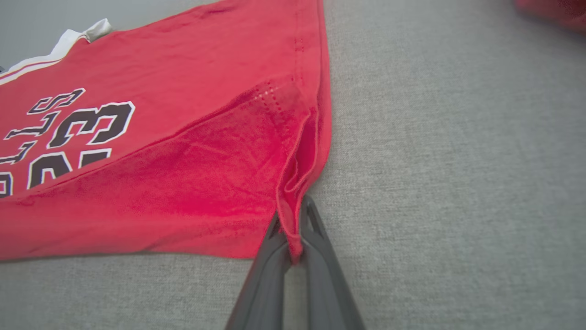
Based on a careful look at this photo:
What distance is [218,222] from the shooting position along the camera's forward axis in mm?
110

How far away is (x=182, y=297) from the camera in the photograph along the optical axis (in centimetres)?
10.4

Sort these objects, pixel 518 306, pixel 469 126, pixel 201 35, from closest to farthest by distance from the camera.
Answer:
pixel 518 306
pixel 469 126
pixel 201 35

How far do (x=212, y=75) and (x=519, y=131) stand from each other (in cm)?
18.8

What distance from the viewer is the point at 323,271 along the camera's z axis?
6.4 centimetres

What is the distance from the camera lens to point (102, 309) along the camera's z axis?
0.110m

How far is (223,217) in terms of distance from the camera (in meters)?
0.111

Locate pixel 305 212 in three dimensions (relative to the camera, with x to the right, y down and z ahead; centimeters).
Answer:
(0.5, 1.2, 9.1)

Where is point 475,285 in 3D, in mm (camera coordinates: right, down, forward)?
(70, 40, 84)

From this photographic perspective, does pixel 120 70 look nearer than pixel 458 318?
No

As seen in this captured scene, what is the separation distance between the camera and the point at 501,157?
0.331ft

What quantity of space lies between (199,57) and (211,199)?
5.28 inches

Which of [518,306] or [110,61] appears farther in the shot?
[110,61]

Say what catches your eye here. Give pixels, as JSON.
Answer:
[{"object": "red fabric", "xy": [293, 229]}]

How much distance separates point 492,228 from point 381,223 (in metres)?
0.044

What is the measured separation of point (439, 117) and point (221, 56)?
0.160 meters

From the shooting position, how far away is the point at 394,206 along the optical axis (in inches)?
3.99

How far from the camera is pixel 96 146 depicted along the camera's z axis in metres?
0.151
